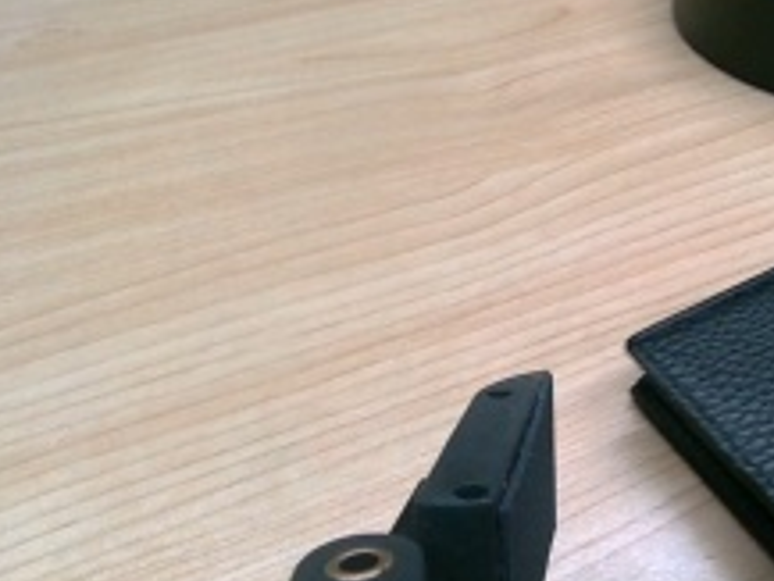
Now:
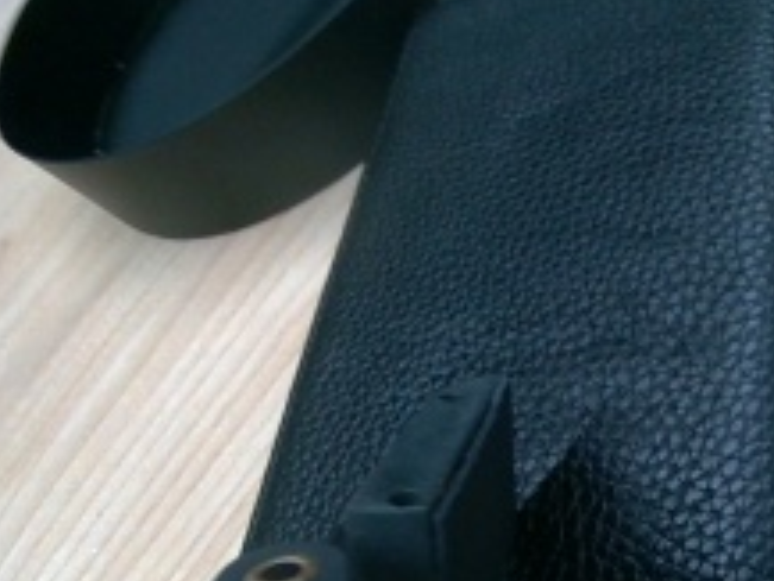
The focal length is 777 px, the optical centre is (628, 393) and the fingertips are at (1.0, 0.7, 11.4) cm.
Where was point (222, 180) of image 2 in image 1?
out of view
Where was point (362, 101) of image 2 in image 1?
out of view
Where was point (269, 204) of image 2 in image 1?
out of view
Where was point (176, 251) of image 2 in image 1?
[744, 91]
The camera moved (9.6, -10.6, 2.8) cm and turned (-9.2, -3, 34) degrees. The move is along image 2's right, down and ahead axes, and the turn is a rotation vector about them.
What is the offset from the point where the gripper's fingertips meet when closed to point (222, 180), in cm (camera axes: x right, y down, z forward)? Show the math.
Match in image 1: out of view, so can't triangulate
Depth by eye: about 18.2 cm
Right of the camera = (x - centre x) * depth / focal length = (222 - 628) * 18.2 / 777 = -9.5 cm
Down from the camera = (y - centre y) * depth / focal length = (180 - 393) * 18.2 / 777 = -5.0 cm
Offset = (right, down, depth) - fingertips = (-9.5, -5.0, 18.2) - (1.0, 0.7, 11.4) = (-10.5, -5.7, 6.8) cm
Is that point where the fingertips would close? no
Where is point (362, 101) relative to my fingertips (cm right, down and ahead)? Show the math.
Match in image 1: out of view, so can't triangulate
Depth by eye: about 18.0 cm
Right of the camera = (x - centre x) * depth / focal length = (362 - 628) * 18.0 / 777 = -6.2 cm
Down from the camera = (y - centre y) * depth / focal length = (101 - 393) * 18.0 / 777 = -6.8 cm
Offset = (right, down, depth) - fingertips = (-6.2, -6.8, 18.0) - (1.0, 0.7, 11.4) = (-7.2, -7.5, 6.6) cm
Is that point where the fingertips would close? no
